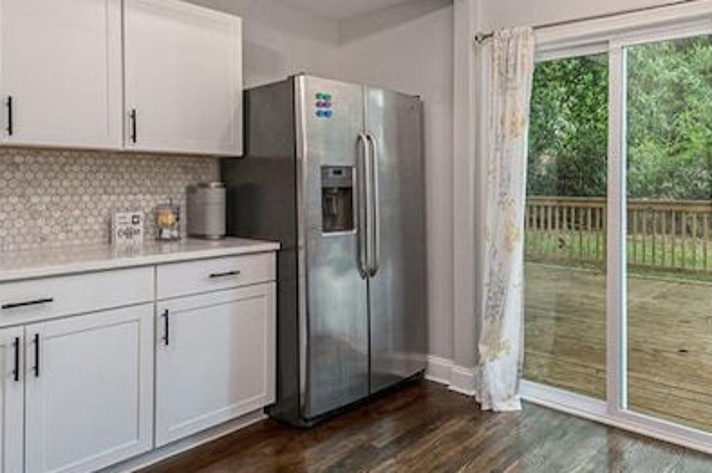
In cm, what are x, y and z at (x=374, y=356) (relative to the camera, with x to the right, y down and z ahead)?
(13, 67, 318)

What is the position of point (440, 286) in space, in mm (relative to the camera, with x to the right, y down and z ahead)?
(560, 310, 3492)

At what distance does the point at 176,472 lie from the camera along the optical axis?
2.60 metres

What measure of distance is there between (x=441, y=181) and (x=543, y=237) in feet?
2.44

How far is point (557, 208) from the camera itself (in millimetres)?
2968

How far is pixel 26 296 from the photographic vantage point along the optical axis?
7.19 feet

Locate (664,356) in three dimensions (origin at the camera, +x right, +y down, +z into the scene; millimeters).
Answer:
(1599, 619, 2679)

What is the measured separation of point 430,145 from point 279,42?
48.4 inches

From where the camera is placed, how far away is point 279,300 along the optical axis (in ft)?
9.83

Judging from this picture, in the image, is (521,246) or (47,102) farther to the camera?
(521,246)

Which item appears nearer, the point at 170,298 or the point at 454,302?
the point at 170,298

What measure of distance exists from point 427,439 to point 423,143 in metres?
1.74

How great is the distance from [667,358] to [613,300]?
1.28ft

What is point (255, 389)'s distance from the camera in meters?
2.95

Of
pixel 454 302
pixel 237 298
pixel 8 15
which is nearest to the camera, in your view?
pixel 8 15

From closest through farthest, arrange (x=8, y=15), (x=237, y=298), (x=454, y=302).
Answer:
1. (x=8, y=15)
2. (x=237, y=298)
3. (x=454, y=302)

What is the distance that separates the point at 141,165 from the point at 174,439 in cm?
141

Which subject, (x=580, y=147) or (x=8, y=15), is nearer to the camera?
(x=8, y=15)

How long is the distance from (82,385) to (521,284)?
211 centimetres

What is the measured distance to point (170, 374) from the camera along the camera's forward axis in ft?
8.63

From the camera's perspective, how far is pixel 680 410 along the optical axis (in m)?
2.60

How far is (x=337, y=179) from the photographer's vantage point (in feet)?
9.70

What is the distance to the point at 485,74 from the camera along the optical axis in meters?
3.08
